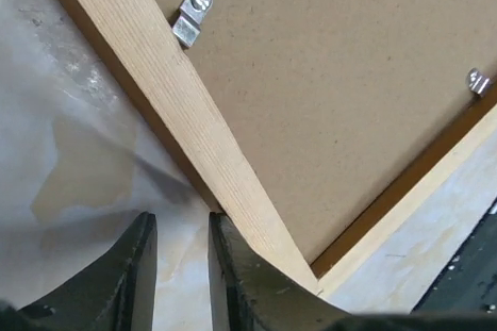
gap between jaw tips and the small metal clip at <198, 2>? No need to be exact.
The Euclidean distance from the gripper fingertips to the small metal clip at <198, 2> is 0.07 metres.

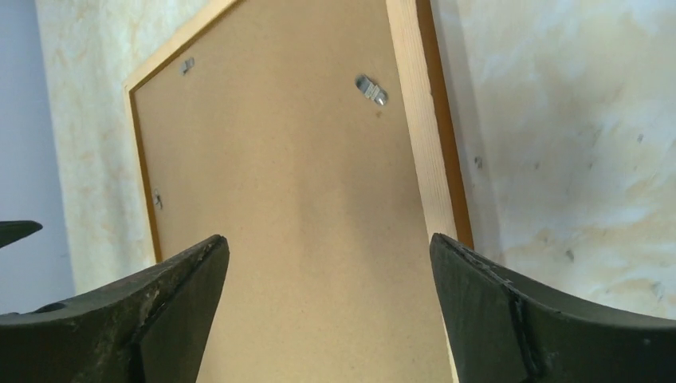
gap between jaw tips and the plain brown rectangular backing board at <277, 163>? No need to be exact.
The Euclidean distance from the gripper fingertips to the plain brown rectangular backing board at <277, 163> is 0.12 metres.

